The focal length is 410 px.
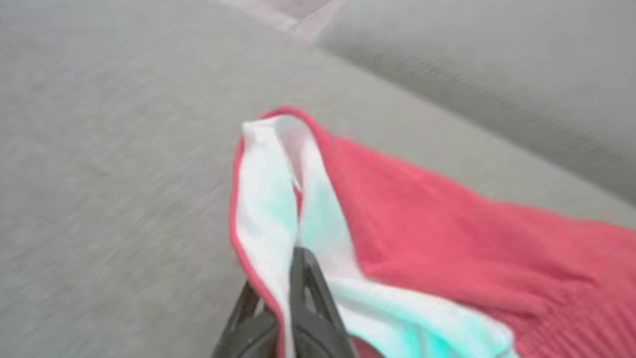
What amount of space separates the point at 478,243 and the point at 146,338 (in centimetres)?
11.5

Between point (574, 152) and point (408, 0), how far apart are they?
0.227m

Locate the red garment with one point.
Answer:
(497,264)

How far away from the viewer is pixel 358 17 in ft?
1.515

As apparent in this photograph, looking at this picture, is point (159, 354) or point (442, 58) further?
point (442, 58)

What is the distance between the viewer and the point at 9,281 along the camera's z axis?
4.90 inches

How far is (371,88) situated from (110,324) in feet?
0.704

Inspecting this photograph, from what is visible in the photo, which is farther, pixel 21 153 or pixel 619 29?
pixel 619 29

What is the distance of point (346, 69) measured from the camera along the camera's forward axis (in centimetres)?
29.2

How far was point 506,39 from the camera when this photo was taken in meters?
0.444

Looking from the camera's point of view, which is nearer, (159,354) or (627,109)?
(159,354)

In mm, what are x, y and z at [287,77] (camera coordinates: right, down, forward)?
(-19, -61, 258)

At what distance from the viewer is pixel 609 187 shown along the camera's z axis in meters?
0.396

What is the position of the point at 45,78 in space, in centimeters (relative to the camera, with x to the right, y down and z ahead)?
(-13.5, -5.0, 19.9)

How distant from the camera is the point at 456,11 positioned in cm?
46.2

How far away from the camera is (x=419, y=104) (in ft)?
0.937

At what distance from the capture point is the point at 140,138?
0.185 metres

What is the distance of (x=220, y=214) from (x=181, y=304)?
0.042 metres
